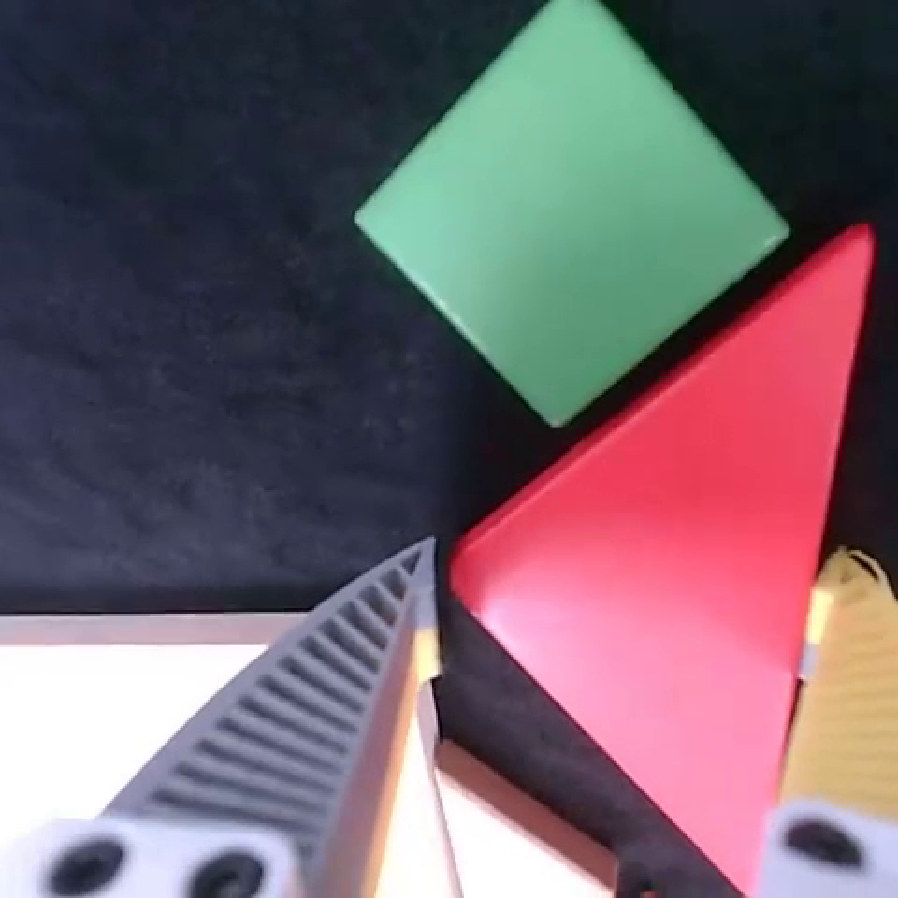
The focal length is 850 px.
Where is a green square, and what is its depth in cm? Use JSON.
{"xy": [571, 225], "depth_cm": 9.6}
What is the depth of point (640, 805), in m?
0.136
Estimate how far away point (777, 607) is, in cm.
11.1
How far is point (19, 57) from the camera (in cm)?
10.8
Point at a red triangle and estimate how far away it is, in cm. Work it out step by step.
Pixel: (674, 599)
Edges: (504, 505), (815, 561)
Apparent size = √((815 − 504)² + (561 − 505)²) = 316 px
Physical size ≈ 4.0 cm
Depth = focal length × physical size / apparent size = 850 × 4.0 / 316 = 10.8 cm
